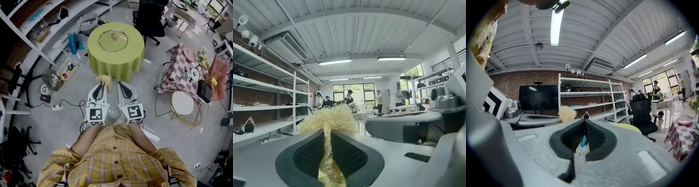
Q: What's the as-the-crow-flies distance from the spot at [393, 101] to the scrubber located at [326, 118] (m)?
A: 6.49 m.
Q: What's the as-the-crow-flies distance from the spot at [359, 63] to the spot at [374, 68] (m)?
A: 1.12 m.
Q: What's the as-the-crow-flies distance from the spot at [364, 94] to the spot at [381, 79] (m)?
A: 1.58 m.
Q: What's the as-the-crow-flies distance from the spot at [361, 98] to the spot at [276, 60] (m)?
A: 5.02 m.
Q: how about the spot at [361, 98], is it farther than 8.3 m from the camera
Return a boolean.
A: False
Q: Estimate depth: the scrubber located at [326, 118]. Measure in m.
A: 0.11 m.
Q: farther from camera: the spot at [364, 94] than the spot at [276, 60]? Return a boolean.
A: True
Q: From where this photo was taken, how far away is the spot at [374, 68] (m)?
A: 4.77 m.
